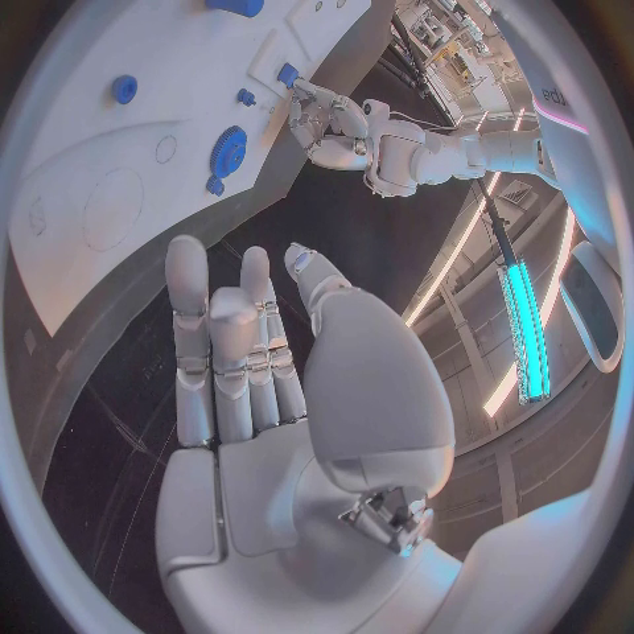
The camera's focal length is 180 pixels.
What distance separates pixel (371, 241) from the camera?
112.7 cm or so.
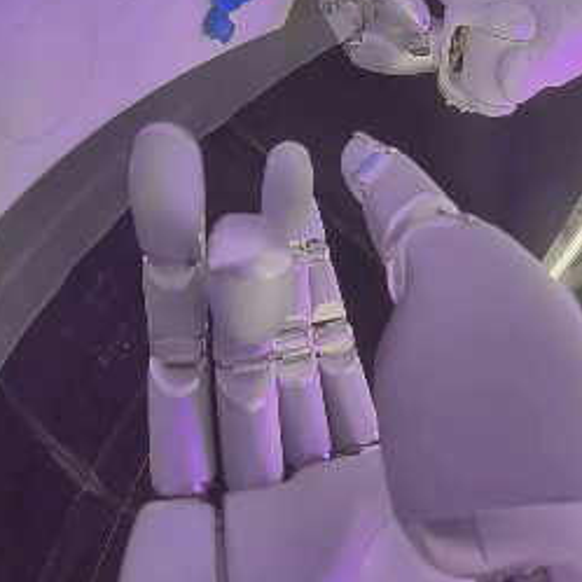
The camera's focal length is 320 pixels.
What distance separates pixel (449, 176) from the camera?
106.3 cm or so.
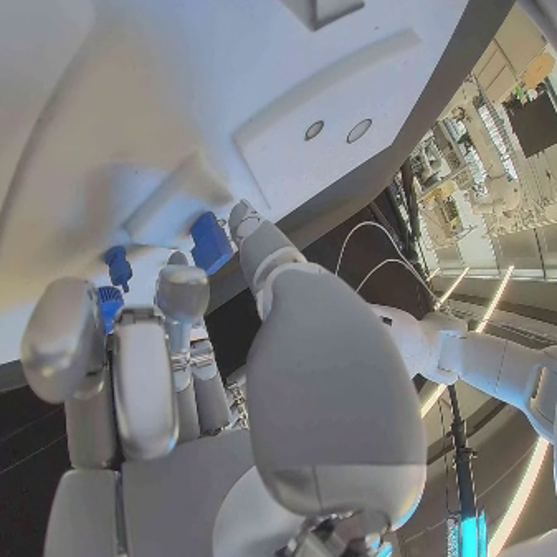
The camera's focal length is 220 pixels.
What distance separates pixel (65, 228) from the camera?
6.6 cm or so.
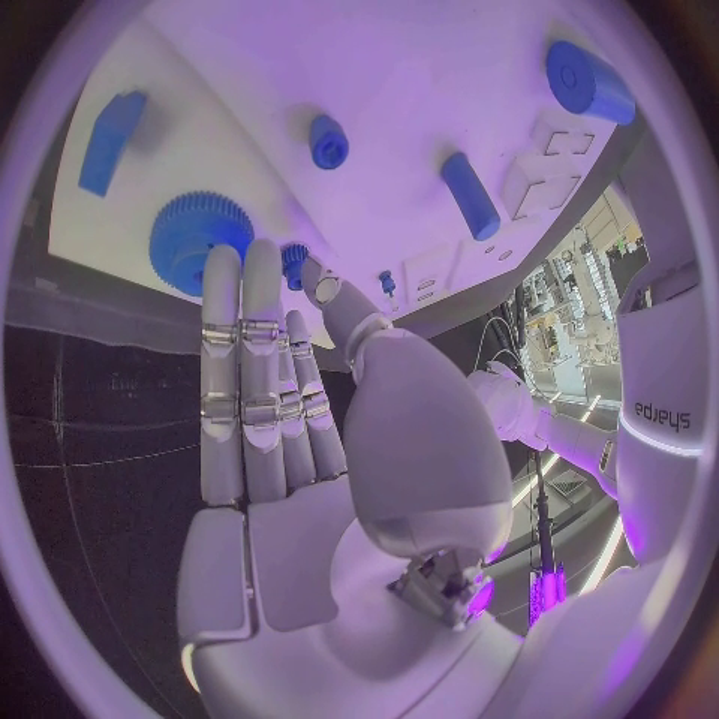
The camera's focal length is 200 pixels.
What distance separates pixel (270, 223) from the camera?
10.5 cm or so.
